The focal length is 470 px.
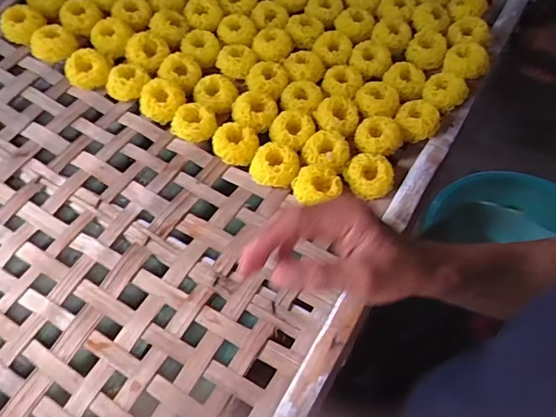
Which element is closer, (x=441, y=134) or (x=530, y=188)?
(x=441, y=134)

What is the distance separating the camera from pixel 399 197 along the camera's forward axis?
0.505 meters

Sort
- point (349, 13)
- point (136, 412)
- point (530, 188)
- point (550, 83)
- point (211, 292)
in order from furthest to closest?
1. point (550, 83)
2. point (530, 188)
3. point (349, 13)
4. point (211, 292)
5. point (136, 412)

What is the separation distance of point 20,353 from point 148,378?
0.398 feet

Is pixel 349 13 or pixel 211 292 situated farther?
pixel 349 13

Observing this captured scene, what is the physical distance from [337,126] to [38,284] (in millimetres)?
352

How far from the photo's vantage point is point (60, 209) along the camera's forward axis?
1.647 feet

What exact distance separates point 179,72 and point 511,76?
3.542 ft

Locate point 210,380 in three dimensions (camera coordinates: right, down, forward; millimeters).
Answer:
(-61, 156, 430)

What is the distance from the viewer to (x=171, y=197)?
0.516 metres

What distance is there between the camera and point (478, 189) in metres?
1.107

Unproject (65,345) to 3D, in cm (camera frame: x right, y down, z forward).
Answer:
(-19.7, 12.7, 43.9)

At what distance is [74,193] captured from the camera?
0.509m

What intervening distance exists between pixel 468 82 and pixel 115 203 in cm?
43.2

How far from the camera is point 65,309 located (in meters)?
0.453

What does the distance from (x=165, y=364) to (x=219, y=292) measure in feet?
0.268

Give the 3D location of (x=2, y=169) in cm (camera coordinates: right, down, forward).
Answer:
(-30.2, -4.2, 51.8)

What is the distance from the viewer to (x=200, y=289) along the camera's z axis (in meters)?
0.465

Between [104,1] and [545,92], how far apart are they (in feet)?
3.878

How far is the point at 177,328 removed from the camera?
0.447 m

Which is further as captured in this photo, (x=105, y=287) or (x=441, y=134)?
(x=441, y=134)

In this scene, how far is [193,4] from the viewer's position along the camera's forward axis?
0.616 metres

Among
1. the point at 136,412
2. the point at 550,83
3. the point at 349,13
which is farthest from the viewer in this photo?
the point at 550,83
